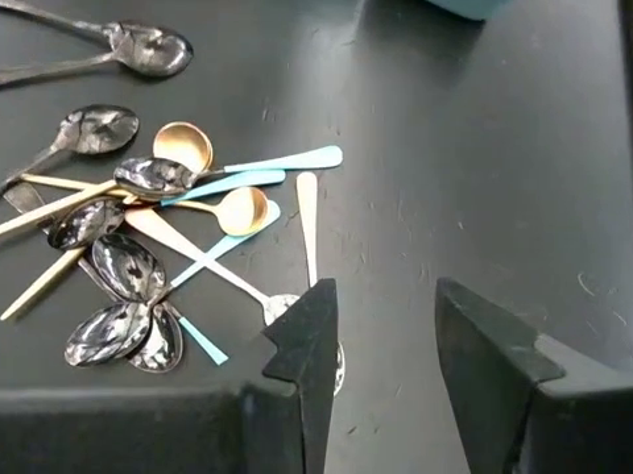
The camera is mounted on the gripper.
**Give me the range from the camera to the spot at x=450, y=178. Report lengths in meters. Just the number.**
0.380

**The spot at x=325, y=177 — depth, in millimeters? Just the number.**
358

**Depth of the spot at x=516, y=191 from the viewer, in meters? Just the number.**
0.389

